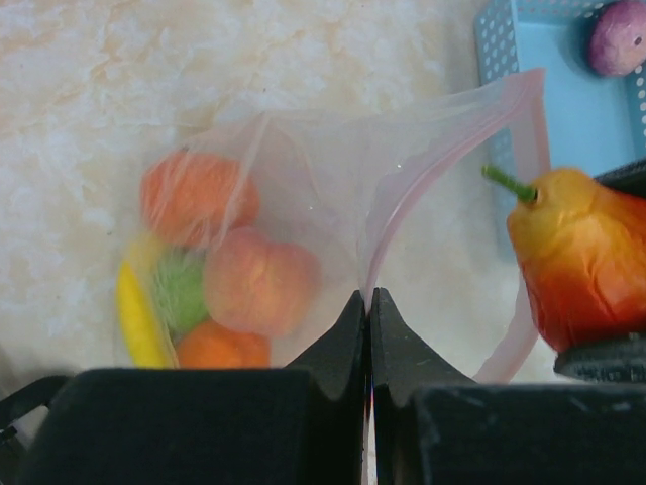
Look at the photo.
Input: The spot at pixel x=548, y=358 to the spot at pixel x=61, y=203, how far (cm)?
Output: 48.4 centimetres.
Input: What distance separates the spot at pixel x=30, y=235 from the camera (cm)?
Output: 38.1 centimetres.
Input: Depth ordering question: the spot at pixel x=136, y=199 in front of the spot at pixel x=589, y=337 relative to the camera? True or false?
Output: False.
Input: Could you check if the spot at pixel x=548, y=358 is closer to the camera than 20 centimetres? True or false?
Output: False.
Input: What depth does the camera see the spot at pixel x=584, y=234 at (cm)?
Output: 11.3 centimetres.
Input: Checking: how far is the spot at pixel x=96, y=160 from my camera right now (cm)?
Output: 39.3 centimetres.
